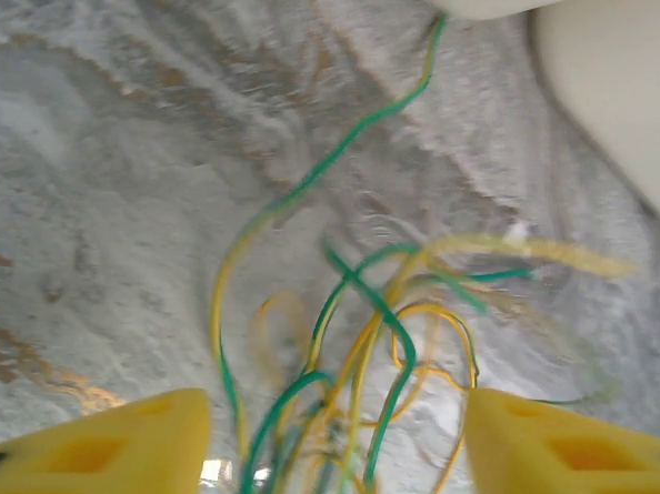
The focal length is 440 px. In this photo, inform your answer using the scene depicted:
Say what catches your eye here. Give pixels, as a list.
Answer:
- tangled cables (352, 359)

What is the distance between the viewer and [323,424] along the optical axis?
15.7 centimetres

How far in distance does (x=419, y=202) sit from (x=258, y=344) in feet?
0.275

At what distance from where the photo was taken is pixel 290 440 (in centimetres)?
14.9

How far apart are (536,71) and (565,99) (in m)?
0.020

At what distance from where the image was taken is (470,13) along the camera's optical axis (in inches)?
6.23

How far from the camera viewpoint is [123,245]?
0.114 metres

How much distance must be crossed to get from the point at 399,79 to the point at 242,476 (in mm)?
149

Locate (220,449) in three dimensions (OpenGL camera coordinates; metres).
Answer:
(-0.034, -0.063, -0.135)

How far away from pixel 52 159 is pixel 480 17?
15.1 centimetres

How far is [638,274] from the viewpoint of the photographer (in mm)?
303

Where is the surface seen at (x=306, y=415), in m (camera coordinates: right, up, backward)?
(-0.008, -0.059, -0.152)

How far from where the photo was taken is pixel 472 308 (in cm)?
20.0

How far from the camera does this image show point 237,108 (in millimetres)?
128

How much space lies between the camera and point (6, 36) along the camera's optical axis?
9.6cm

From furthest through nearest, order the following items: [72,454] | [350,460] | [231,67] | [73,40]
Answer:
[350,460], [231,67], [73,40], [72,454]

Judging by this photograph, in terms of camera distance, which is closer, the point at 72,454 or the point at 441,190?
the point at 72,454

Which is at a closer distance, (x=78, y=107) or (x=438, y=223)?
(x=78, y=107)
